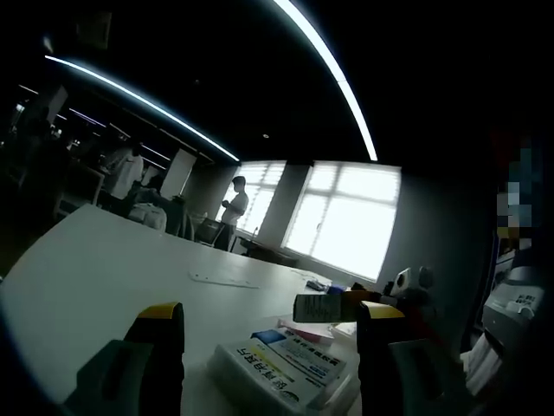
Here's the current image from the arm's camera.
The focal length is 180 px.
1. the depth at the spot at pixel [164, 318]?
7.0 cm
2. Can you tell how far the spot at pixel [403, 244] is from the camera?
203.1 cm
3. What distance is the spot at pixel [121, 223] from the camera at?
62.8 cm
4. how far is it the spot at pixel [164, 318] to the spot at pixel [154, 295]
30.5 cm
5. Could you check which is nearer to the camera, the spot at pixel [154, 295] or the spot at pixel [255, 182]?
the spot at pixel [154, 295]
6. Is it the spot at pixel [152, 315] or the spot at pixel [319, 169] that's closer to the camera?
the spot at pixel [152, 315]
